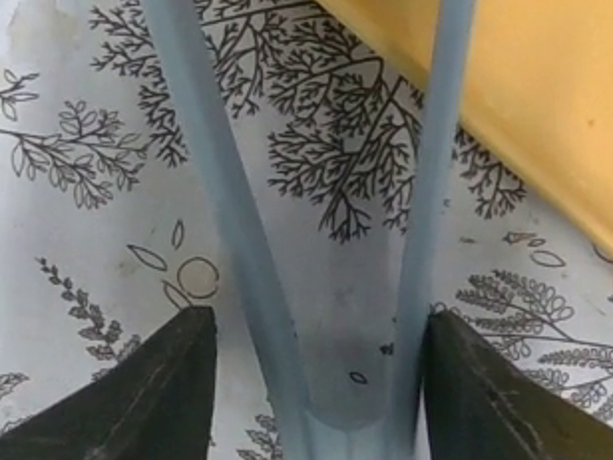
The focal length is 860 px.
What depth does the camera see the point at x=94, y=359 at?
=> Around 6.1 inches
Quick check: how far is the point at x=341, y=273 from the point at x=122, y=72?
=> Around 2.0 inches
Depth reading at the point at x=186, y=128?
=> Around 5.8 inches
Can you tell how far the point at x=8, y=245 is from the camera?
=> Around 6.1 inches
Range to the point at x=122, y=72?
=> Around 5.9 inches
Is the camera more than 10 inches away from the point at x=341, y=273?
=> Nope
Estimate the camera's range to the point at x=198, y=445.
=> Around 4.6 inches
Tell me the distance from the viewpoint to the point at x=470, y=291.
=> Around 6.0 inches
